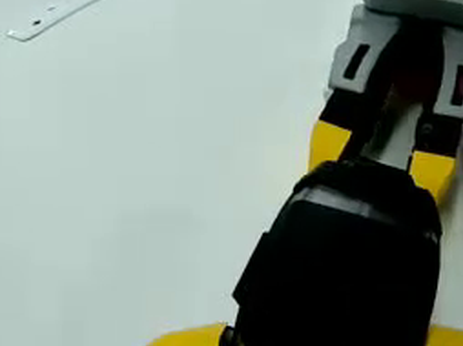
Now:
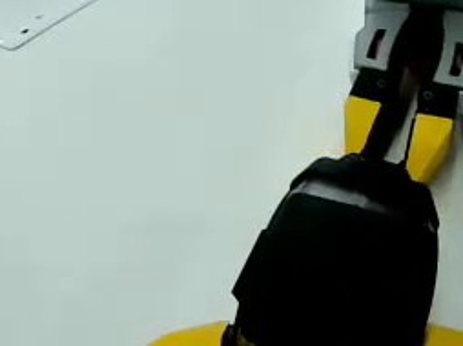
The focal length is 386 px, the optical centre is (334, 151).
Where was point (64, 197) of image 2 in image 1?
[69, 192]
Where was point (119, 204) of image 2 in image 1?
[123, 202]
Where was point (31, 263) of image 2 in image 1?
[34, 257]
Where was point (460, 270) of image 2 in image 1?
[461, 279]
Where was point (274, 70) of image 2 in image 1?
[282, 71]
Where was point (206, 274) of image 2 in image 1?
[208, 274]
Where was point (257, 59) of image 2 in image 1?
[266, 59]
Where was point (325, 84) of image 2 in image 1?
hidden
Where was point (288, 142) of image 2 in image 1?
[294, 145]
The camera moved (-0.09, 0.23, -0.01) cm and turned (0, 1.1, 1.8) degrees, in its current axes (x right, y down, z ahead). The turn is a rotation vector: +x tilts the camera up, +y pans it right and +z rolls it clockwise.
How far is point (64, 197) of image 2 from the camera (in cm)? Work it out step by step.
Match in image 1: (69, 192)
Lens distortion: too large to triangulate
Depth ≈ 17.1 cm
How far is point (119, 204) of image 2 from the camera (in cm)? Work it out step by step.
Match in image 1: (123, 202)
Lens distortion: too large to triangulate
Depth ≈ 17.5 cm
